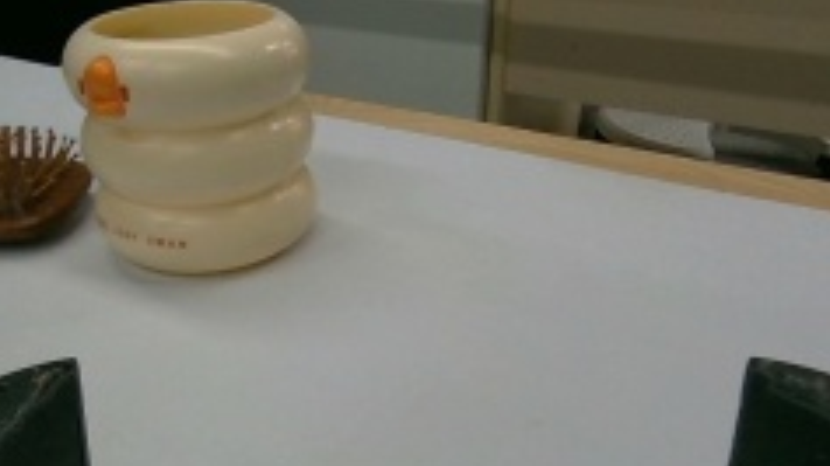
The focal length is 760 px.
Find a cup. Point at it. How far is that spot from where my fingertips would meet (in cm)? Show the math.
Where the fingertips would meet: pixel (401, 403), depth ≈ 11.2 cm
Cup: pixel (187, 68), depth ≈ 28.4 cm
Ahead = object depth - fingertip depth = 28.4 - 11.2 = 17.2 cm
Right of the fingertips ≈ -6.6 cm
Down from the fingertips ≈ -11.3 cm
Distance = √(ahead² + right² + down²) = √(17.2² + (-6.6)² + (-11.3)²) = 21.6 cm
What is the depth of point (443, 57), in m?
1.499
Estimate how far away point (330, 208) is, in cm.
39.5
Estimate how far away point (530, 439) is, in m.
0.245
